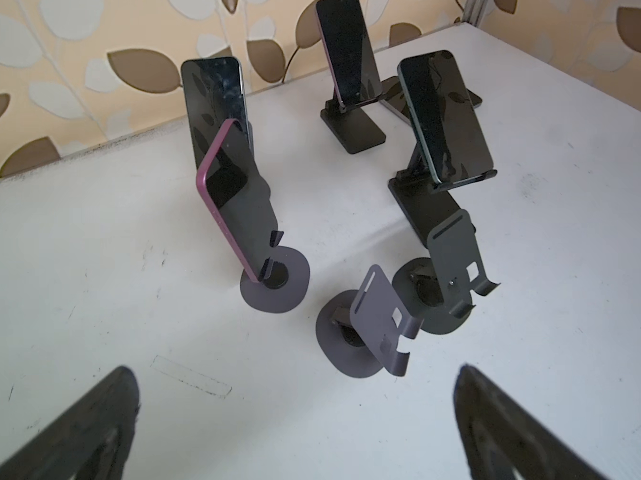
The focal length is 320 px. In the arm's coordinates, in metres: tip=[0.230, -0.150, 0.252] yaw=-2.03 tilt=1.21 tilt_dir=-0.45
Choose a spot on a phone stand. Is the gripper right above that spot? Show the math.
Phone stand: pixel (359, 327)
Where the gripper would land: (304, 471)
Offset right in the picture ~ 0.051 m
Offset up in the picture ~ 0.082 m
Picture right, in the arm's axes = (cos(yaw), sin(yaw)) = (cos(-2.03), sin(-2.03)) = (-0.443, -0.896)
Picture up, in the arm's axes = (-sin(yaw), cos(yaw)) = (0.896, -0.443)
Move = offset right * picture right + offset up * picture up = 0.051 * (-0.443, -0.896) + 0.082 * (0.896, -0.443) = (0.051, -0.082) m
Target = tip + move = (0.230, -0.150) + (0.051, -0.082) = (0.281, -0.232) m
Distance to move = sqrt(0.051**2 + (-0.082)**2) = 0.097 m
Lined up (within 0.02 m)? 0.097 >= 0.02, so no
